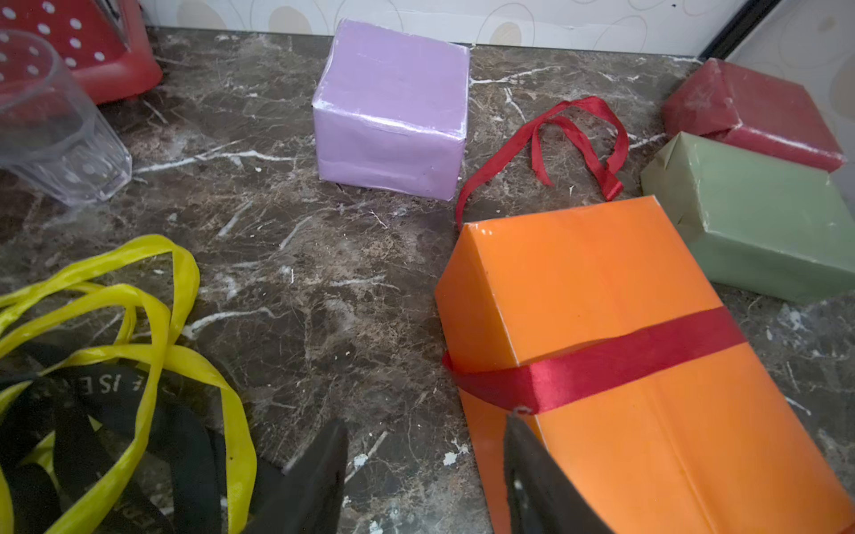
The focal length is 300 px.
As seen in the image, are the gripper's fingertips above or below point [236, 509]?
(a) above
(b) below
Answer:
(a) above
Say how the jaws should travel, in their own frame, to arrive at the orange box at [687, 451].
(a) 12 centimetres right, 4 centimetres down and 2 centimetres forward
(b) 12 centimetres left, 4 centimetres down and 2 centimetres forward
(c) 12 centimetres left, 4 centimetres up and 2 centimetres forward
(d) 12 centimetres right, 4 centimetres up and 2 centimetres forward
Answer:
(a) 12 centimetres right, 4 centimetres down and 2 centimetres forward
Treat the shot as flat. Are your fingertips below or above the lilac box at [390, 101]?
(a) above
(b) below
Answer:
(b) below
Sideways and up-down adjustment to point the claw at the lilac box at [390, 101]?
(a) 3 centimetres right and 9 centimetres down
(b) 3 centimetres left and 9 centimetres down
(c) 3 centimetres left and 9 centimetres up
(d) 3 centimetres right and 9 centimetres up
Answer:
(c) 3 centimetres left and 9 centimetres up
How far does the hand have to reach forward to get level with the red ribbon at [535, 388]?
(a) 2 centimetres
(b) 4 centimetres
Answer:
(b) 4 centimetres
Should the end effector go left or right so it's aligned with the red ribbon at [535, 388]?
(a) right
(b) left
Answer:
(a) right
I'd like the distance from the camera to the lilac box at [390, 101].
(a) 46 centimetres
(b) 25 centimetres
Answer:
(b) 25 centimetres
